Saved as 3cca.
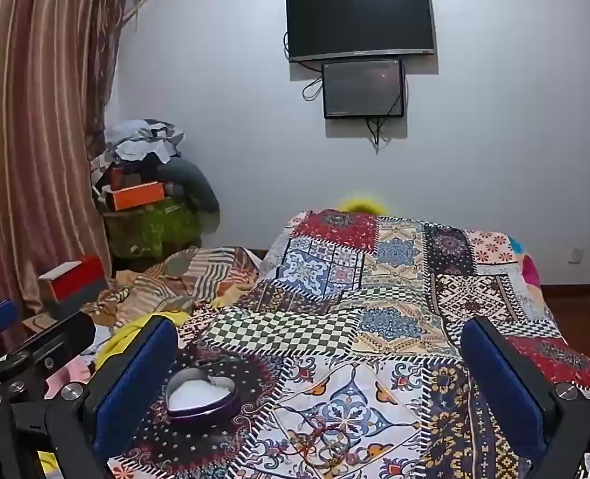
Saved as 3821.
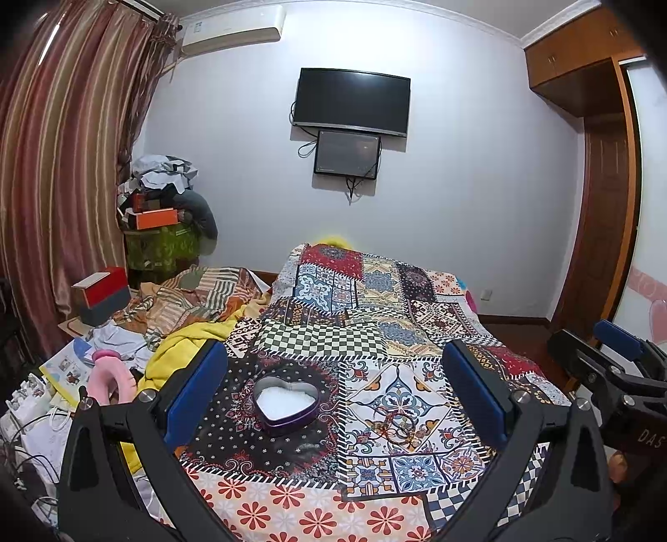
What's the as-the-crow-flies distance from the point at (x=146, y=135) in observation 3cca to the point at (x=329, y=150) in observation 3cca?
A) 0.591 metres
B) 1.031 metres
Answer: B) 1.031 metres
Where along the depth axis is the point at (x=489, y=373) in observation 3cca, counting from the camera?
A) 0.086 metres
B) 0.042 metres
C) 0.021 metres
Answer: A) 0.086 metres
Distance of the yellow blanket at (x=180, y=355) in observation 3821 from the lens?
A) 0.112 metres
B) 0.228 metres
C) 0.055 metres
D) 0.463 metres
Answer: D) 0.463 metres
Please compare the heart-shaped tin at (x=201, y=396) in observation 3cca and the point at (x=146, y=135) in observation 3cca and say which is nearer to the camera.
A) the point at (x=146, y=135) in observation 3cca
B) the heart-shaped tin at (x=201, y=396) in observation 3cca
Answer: B) the heart-shaped tin at (x=201, y=396) in observation 3cca
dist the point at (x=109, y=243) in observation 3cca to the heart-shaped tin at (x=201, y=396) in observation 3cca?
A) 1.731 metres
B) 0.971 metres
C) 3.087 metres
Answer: A) 1.731 metres
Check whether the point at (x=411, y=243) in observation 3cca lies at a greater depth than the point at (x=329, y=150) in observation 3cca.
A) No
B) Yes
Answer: A) No
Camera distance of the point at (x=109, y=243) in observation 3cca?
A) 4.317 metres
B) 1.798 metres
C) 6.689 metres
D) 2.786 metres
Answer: B) 1.798 metres
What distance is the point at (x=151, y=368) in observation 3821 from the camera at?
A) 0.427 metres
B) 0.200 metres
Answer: A) 0.427 metres
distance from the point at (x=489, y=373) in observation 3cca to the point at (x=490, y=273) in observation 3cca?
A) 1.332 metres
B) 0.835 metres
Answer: B) 0.835 metres
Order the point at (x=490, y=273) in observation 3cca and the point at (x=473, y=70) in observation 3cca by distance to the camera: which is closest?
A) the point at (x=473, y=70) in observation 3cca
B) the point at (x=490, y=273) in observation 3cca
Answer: B) the point at (x=490, y=273) in observation 3cca
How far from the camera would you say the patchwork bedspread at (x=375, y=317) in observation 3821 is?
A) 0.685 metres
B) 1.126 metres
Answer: A) 0.685 metres
